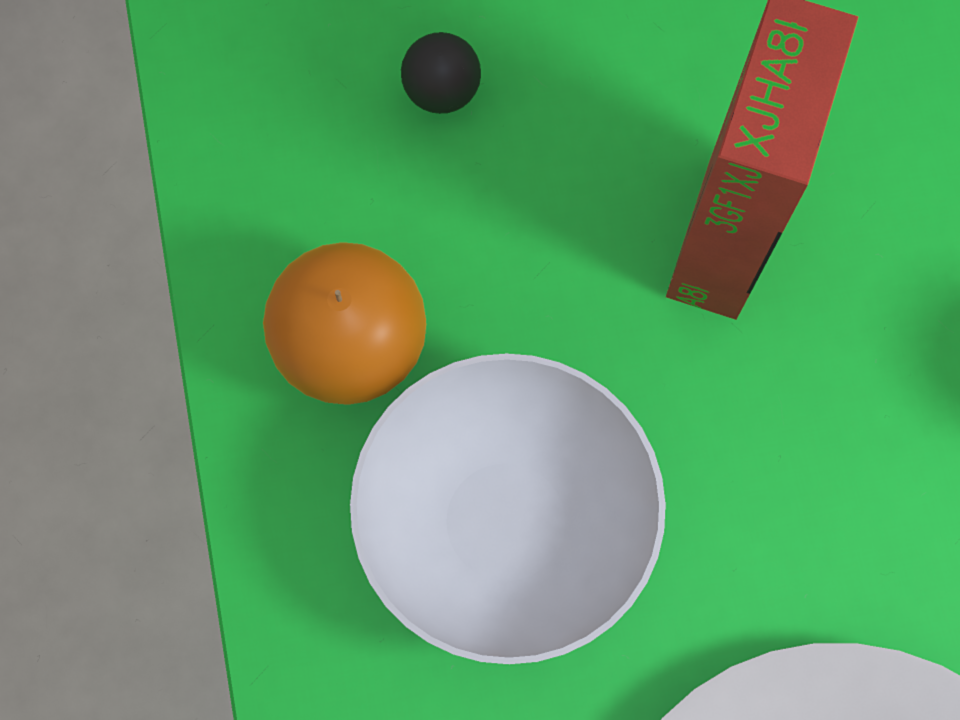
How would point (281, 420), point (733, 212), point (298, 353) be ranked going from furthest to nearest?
point (281, 420), point (298, 353), point (733, 212)

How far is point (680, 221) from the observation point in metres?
0.826

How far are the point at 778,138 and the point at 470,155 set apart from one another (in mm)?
232

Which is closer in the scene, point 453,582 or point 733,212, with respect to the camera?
point 733,212

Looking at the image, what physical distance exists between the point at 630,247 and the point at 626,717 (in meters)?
0.243

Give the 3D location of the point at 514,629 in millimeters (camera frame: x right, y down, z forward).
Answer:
(17, 130, 747)

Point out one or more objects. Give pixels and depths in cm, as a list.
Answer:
- bowl [507, 508]: 77.7 cm
- box [762, 153]: 64.3 cm

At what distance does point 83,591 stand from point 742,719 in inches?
36.20

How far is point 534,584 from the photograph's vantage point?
30.13 inches

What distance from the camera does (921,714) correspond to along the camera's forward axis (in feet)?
2.427

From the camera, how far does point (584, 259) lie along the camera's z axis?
2.689 feet

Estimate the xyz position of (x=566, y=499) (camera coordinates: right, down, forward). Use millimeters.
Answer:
(43, 70, 778)

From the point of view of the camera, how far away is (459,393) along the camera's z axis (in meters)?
0.770

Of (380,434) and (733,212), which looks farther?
(380,434)

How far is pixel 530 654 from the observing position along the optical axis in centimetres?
71.7

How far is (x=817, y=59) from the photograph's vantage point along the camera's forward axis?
0.655 m

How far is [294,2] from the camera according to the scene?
86.2 centimetres

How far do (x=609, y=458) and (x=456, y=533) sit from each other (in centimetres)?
8.5
